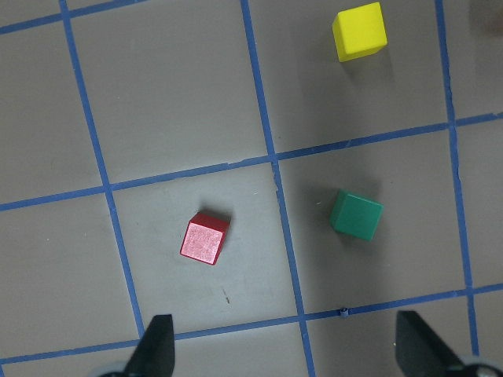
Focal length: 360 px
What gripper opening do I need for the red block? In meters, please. 0.050
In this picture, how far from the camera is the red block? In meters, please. 0.467
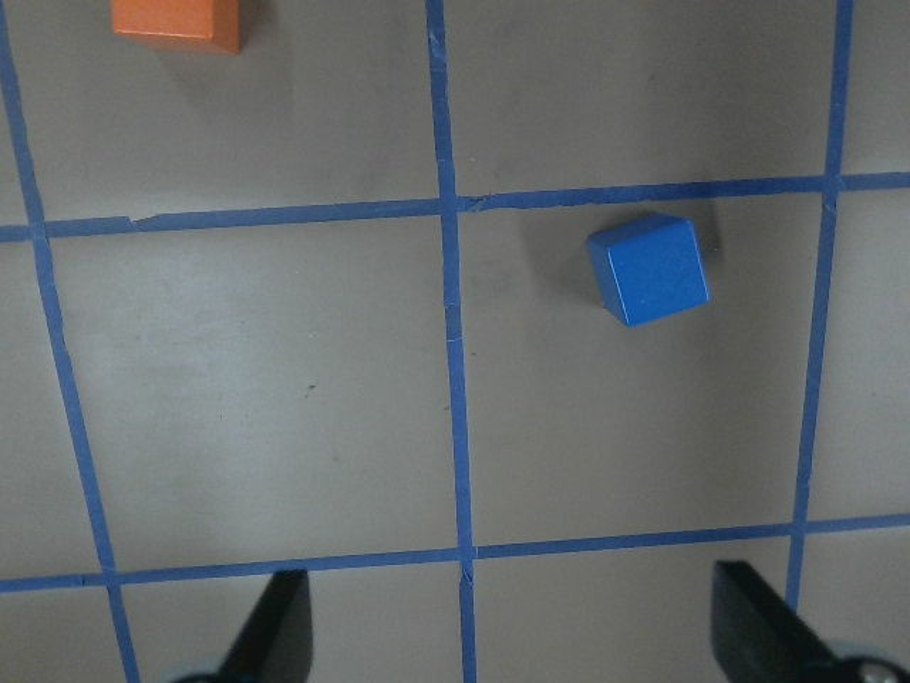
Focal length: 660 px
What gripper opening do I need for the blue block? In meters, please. 0.058
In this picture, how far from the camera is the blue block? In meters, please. 0.363
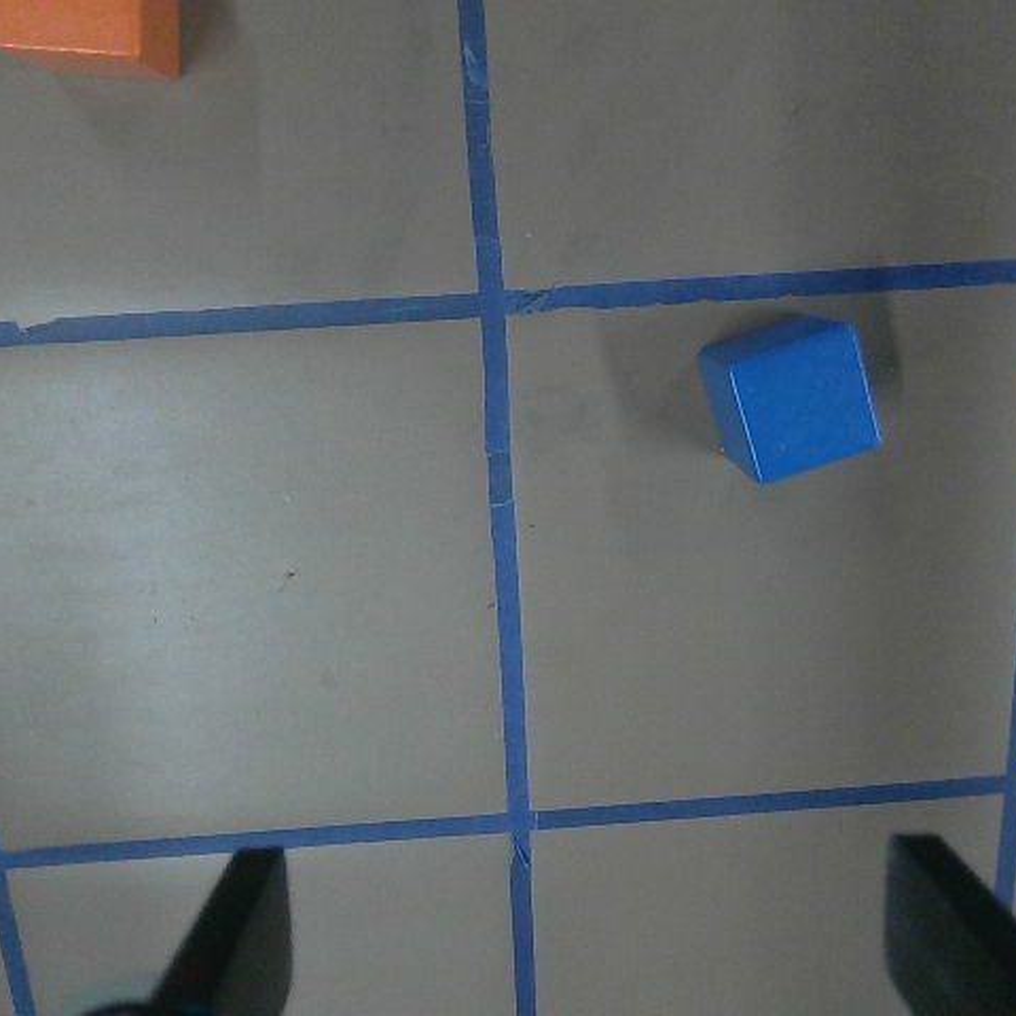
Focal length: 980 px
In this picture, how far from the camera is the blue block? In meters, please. 0.362
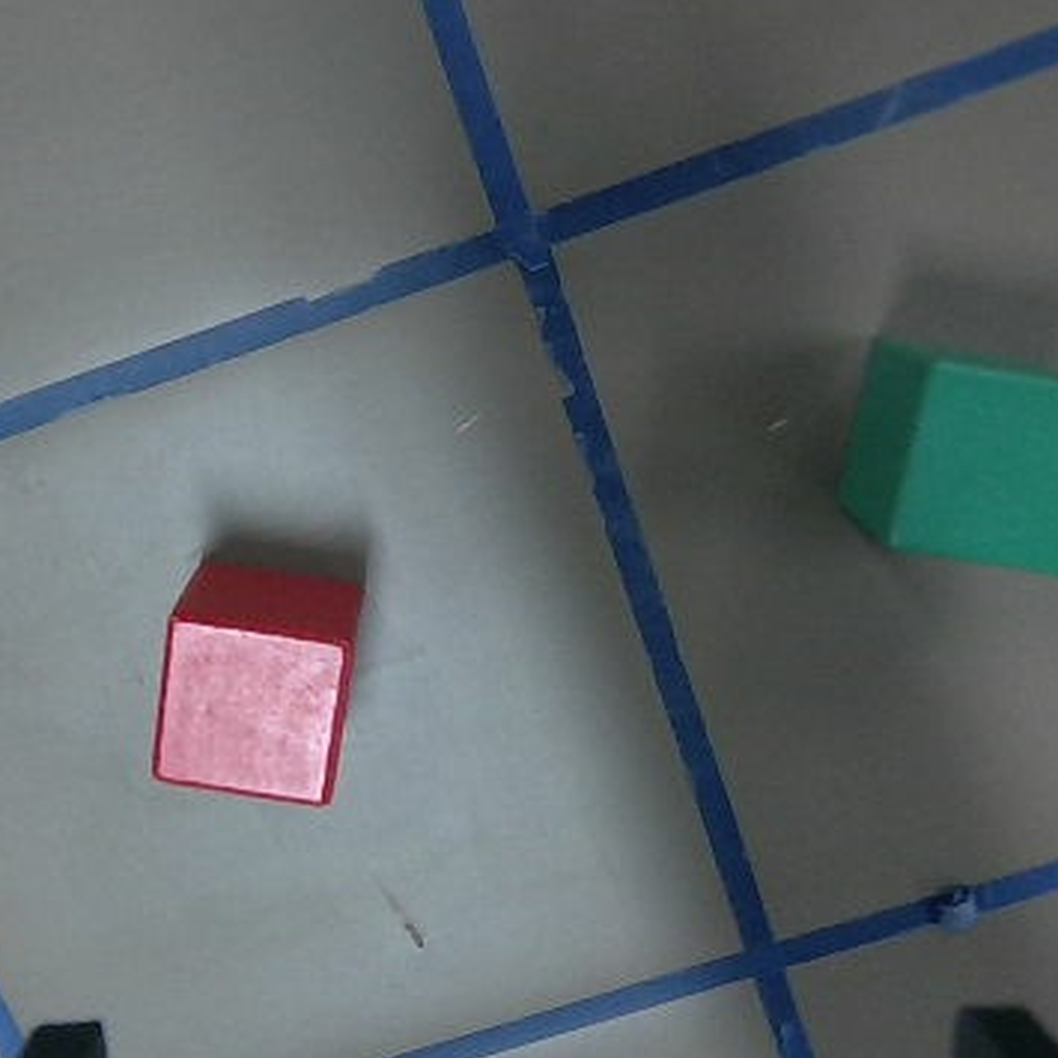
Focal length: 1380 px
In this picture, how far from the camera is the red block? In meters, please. 0.358
